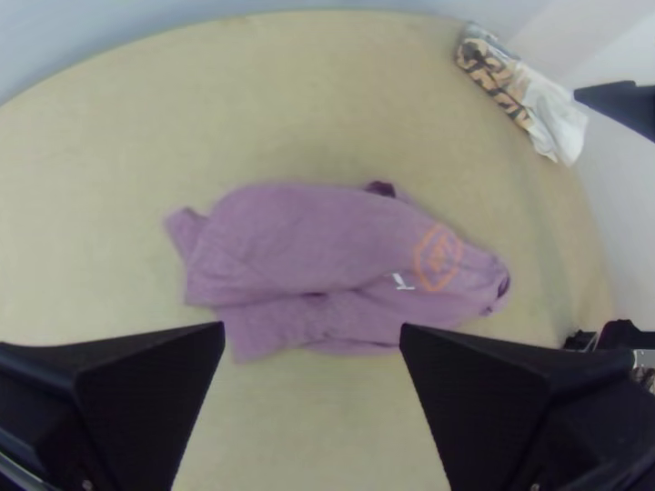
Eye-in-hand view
The shirt at 306,237 to pixel 485,205, how far?
Answer: 27.9 centimetres
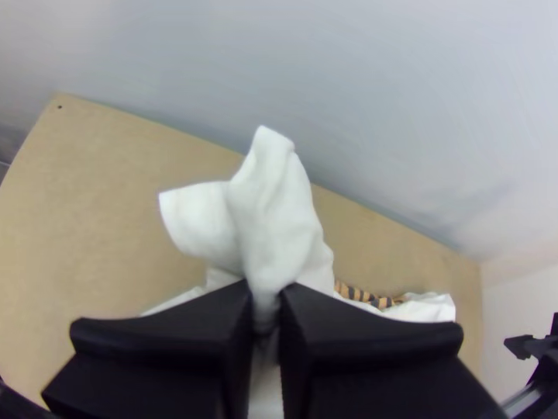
Pixel 286,124 to pixel 412,296, how far?
Answer: 40.6 centimetres
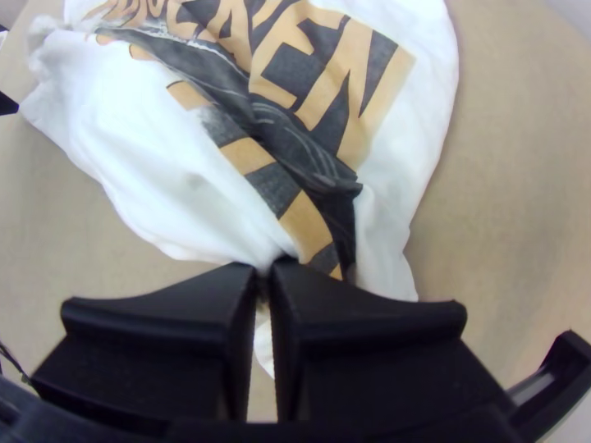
Pixel 213,16 to pixel 411,202, how far?
Answer: 23.6 centimetres
